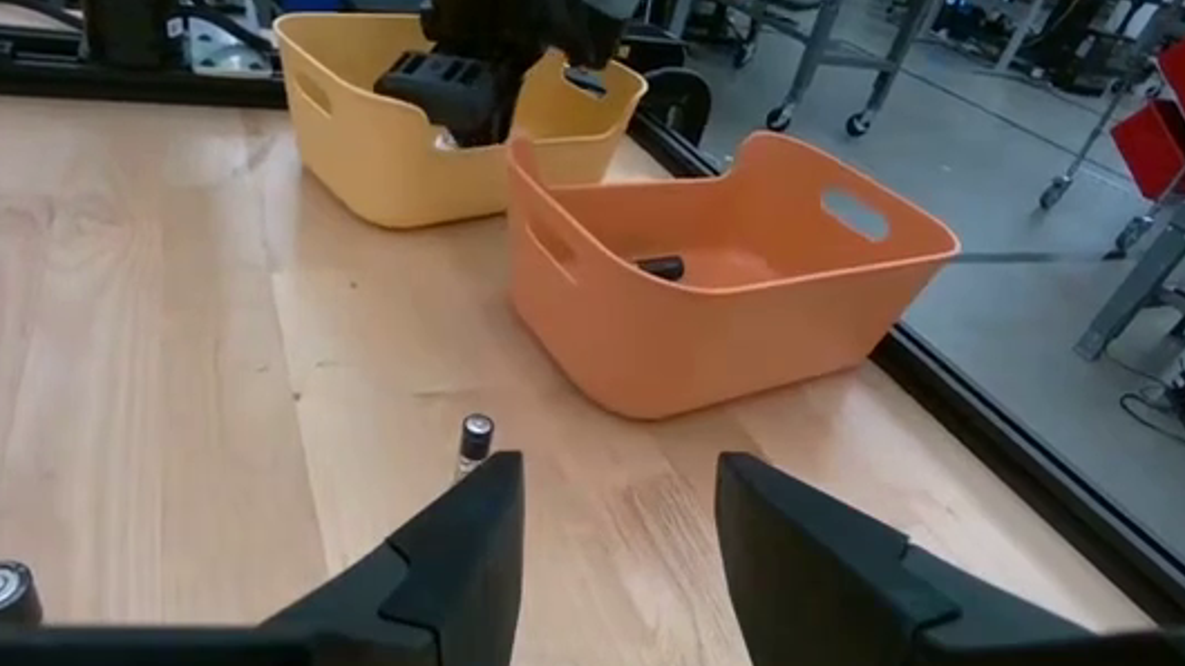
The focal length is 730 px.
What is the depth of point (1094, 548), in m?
0.30
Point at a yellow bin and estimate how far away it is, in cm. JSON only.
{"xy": [410, 182], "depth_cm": 38.5}
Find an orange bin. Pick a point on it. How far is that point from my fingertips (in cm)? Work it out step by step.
Where the fingertips would meet: at (628, 477), depth: about 10.9 cm
Orange bin: at (799, 289), depth: about 28.5 cm
Ahead = object depth - fingertip depth = 28.5 - 10.9 = 17.6 cm
Right of the fingertips: about 8.4 cm
Down from the fingertips: about -4.4 cm
Total distance = sqrt(ahead^2 + right^2 + down^2) = sqrt(17.6^2 + 8.4^2 + (-4.4)^2) = 20.0 cm
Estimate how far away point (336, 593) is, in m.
0.07
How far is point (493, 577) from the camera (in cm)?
8.0
